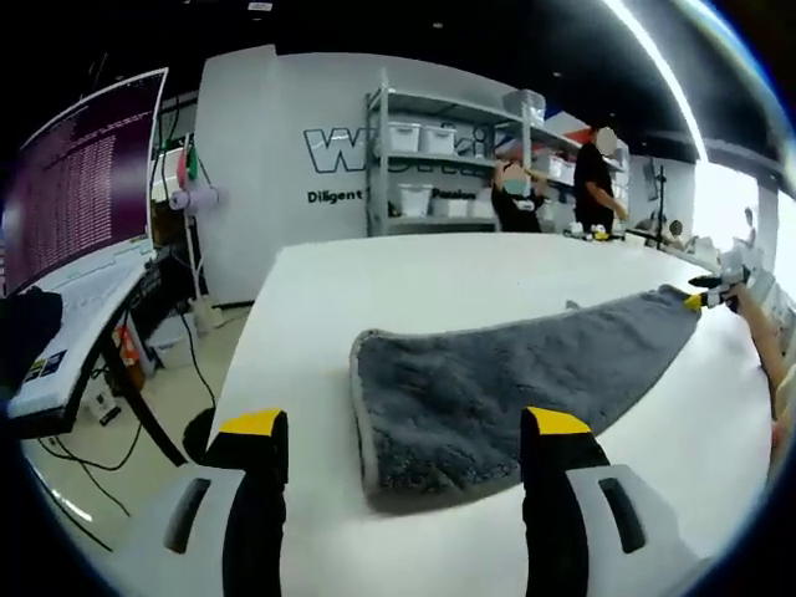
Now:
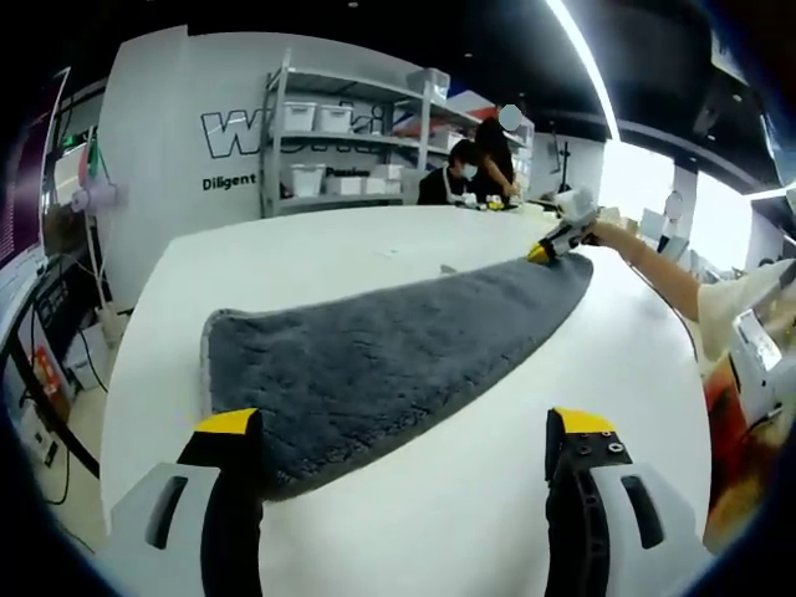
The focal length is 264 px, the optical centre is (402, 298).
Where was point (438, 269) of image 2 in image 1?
[563, 303]
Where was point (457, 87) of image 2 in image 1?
[552, 109]
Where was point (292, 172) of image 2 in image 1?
[400, 191]
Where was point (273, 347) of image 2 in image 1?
[423, 369]
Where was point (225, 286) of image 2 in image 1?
[354, 301]
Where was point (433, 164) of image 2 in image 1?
[536, 189]
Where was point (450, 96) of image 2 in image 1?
[547, 118]
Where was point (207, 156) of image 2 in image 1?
[311, 170]
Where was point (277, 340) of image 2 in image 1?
[427, 362]
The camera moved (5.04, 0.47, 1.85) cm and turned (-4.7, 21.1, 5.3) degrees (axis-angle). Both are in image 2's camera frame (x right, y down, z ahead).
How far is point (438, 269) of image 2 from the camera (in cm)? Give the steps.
In image 1: (563, 303)
Lens distortion: too large to triangulate
Estimated depth ≈ 43.7 cm
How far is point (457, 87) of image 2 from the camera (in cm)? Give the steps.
In image 1: (552, 109)
Lens distortion: too large to triangulate
Estimated depth ≈ 316.1 cm
